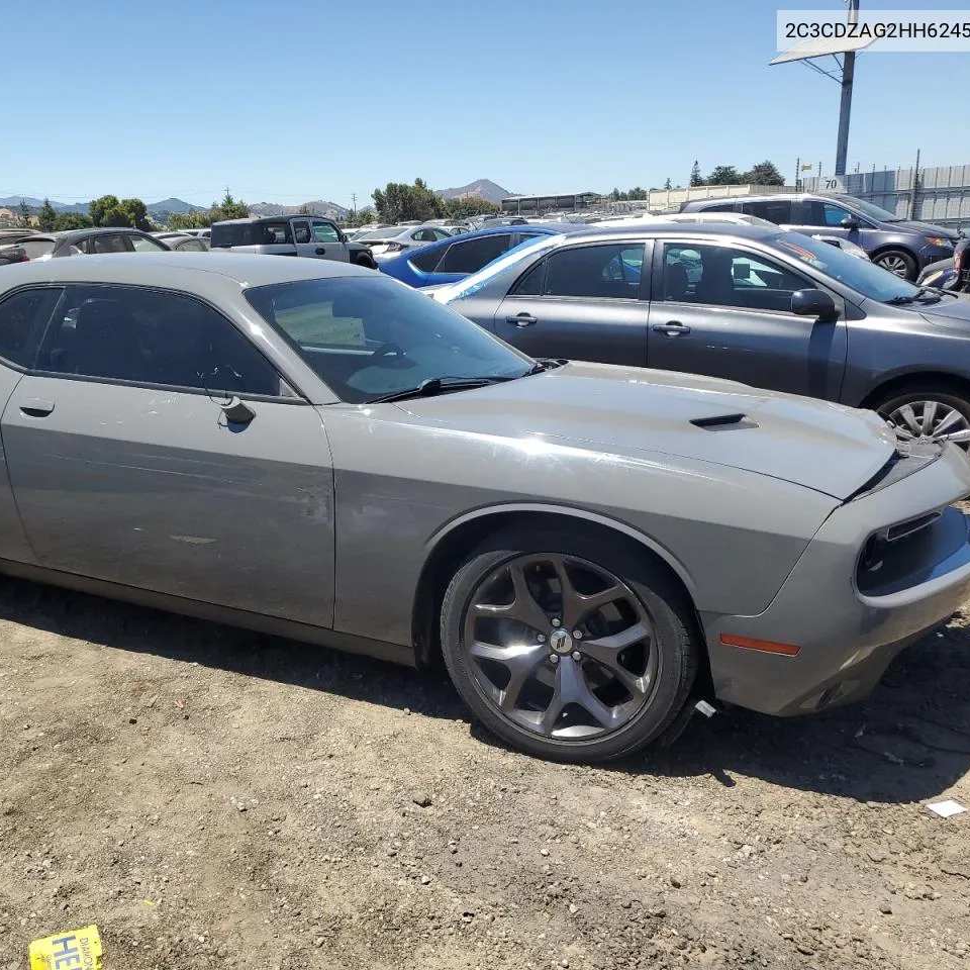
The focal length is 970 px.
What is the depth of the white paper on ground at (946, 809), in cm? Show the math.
Endpoints: (926, 805), (966, 809)
Actual span ≈ 11.3 cm
Span in the image = √((966 - 926)² + (809 - 805)²) = 40 px
Depth = focal length × actual span / span in the image = 970 × 11.3 / 40 = 274.0 cm
